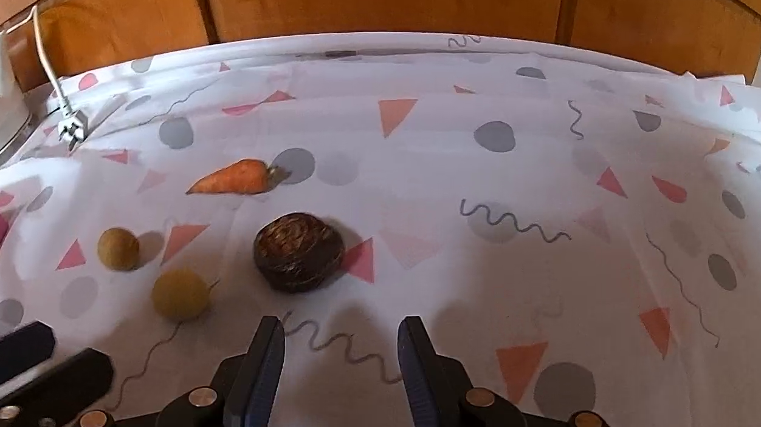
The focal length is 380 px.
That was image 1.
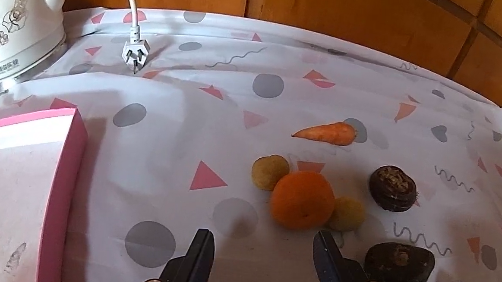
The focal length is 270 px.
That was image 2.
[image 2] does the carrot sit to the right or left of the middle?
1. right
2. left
1. right
